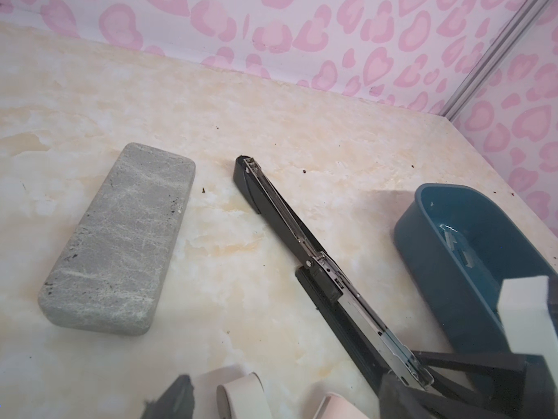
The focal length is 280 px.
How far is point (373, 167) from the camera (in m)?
0.46
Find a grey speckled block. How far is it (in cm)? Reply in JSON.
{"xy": [101, 287], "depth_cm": 18.2}
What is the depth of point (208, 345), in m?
0.22
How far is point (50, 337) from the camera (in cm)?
18.5
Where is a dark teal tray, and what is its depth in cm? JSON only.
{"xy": [462, 246], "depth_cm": 40.5}
